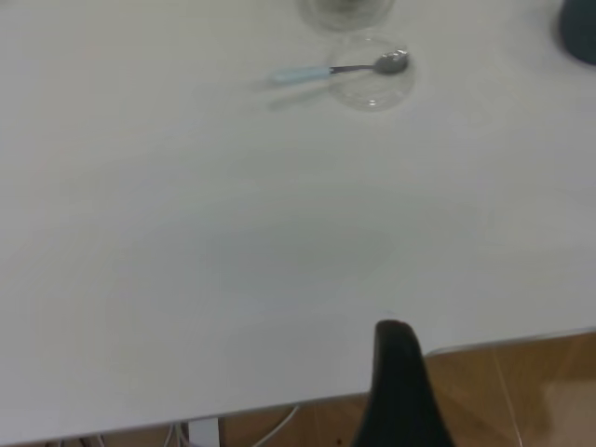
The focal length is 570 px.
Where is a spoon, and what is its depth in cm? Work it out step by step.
Pixel: (392, 62)
Endpoints: (274, 82), (408, 60)
Span in pixels = √((408 - 274)² + (82 - 60)²) = 136 px
Actual span ≈ 13.3 cm
Distance = focal length · actual span / span in pixels = 570 · 13.3 / 136 = 55.7 cm
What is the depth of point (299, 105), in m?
0.55
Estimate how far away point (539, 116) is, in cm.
54.0
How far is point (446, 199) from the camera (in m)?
0.51
